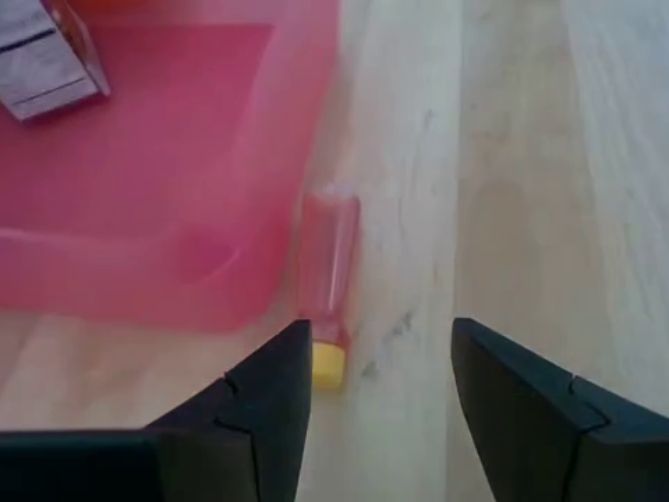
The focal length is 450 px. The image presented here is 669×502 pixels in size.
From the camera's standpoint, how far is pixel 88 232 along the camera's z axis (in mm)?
177

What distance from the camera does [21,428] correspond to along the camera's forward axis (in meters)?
0.142

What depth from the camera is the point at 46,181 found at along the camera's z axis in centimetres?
19.4

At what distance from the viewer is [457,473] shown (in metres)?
0.120

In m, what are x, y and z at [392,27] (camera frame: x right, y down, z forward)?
(0.029, -0.113, 0.227)

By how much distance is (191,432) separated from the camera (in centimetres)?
4.2

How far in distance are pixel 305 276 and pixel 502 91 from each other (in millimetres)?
121

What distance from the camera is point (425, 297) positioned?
0.148 meters

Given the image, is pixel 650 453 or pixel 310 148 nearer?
pixel 650 453

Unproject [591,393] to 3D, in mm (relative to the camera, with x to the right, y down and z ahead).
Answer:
(39, 22, 67)

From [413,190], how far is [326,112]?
5.8 cm

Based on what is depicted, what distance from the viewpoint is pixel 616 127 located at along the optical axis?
0.582ft

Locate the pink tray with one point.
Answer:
(99, 265)

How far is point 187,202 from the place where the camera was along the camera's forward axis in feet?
0.589

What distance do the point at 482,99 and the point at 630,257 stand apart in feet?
0.289

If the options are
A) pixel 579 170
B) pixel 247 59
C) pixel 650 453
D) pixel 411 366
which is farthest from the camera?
pixel 247 59

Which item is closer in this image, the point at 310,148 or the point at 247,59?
the point at 310,148

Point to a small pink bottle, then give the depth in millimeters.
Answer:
(329, 279), 150 millimeters

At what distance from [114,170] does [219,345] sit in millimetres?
98

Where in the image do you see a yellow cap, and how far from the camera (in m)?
(329, 366), 0.134 m
